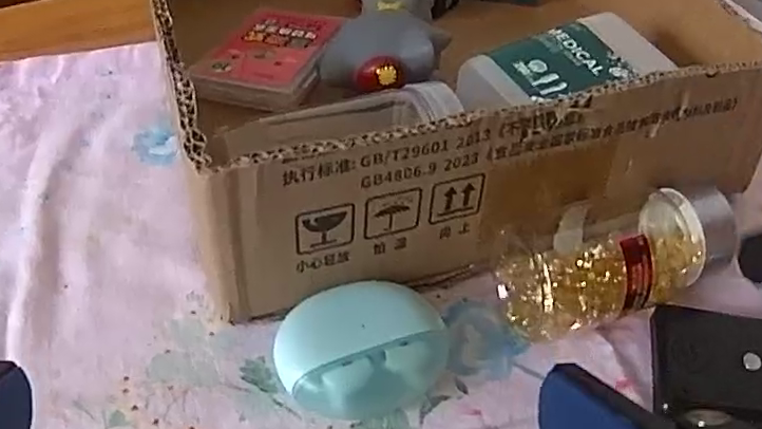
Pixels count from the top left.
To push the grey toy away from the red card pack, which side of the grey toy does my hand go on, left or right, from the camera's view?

left

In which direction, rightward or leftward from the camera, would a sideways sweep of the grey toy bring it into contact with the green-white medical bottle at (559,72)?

rightward

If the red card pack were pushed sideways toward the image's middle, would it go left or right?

right

